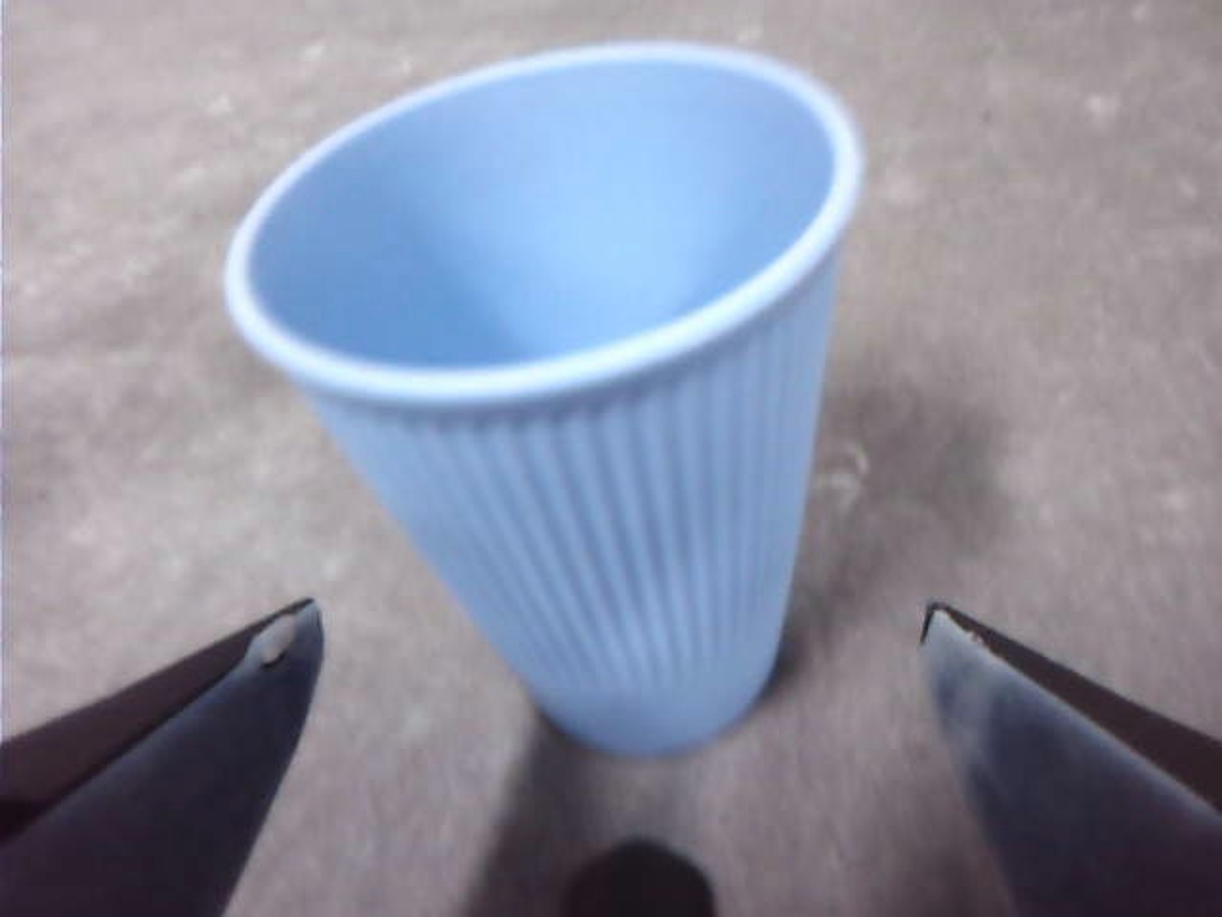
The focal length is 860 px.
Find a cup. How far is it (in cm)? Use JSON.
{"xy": [571, 421], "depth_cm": 9.1}
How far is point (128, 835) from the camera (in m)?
0.086
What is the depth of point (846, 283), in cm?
26.5
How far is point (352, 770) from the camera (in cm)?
17.7
